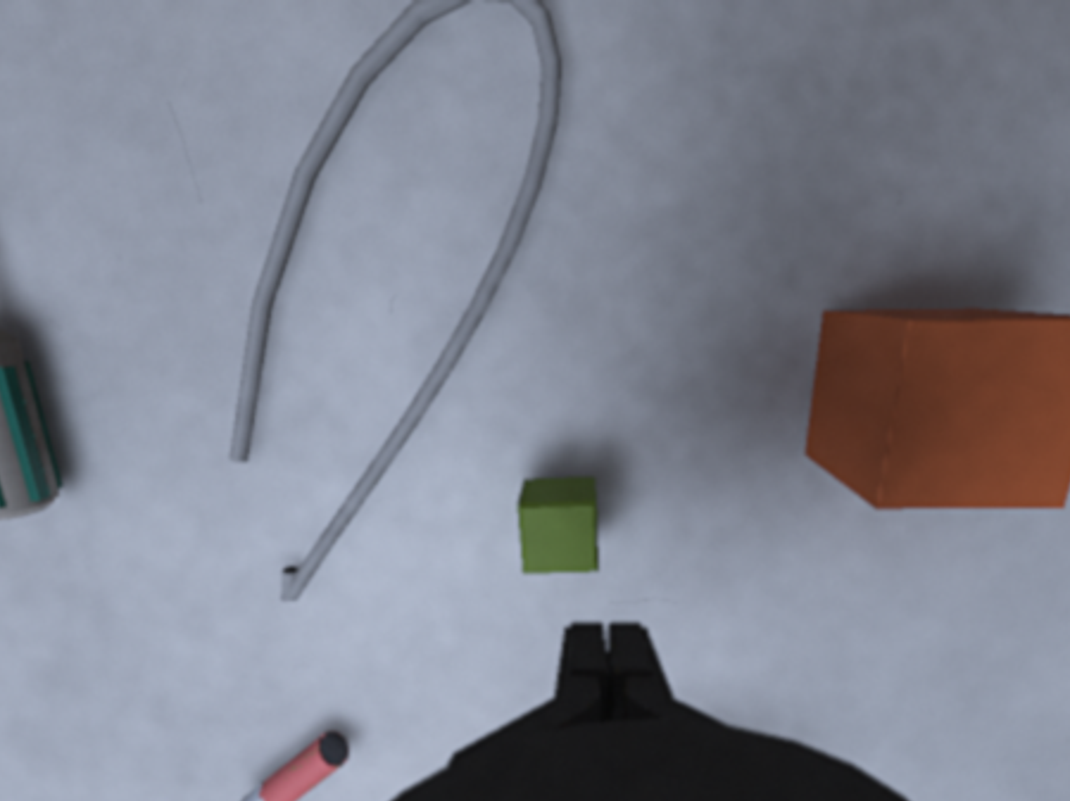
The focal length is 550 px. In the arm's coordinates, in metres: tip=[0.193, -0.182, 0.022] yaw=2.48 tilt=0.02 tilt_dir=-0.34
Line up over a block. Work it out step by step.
Block: at (559, 526)
Spot straight below the gripper: (597, 571)
Error right in the image ≈ -0.012 m
Error up in the image ≈ 0.016 m
Image right, in the arm's axes = (cos(yaw), sin(yaw)) = (cos(2.48), sin(2.48)) = (-0.789, 0.614)
Image up, in the arm's axes = (-sin(yaw), cos(yaw)) = (-0.614, -0.789)
Move = error right × image right + error up × image up = -0.012 × (-0.789, 0.614) + 0.016 × (-0.614, -0.789) = (0.000, -0.020) m
Goal = tip + move = (0.193, -0.182) + (0.000, -0.020) = (0.193, -0.202) m
Length of the move = √(0.000² + (-0.020)²) = 0.02000 m
Lined up before the move (within 0.02 m)? 0.02000 ≥ 0.02, so no
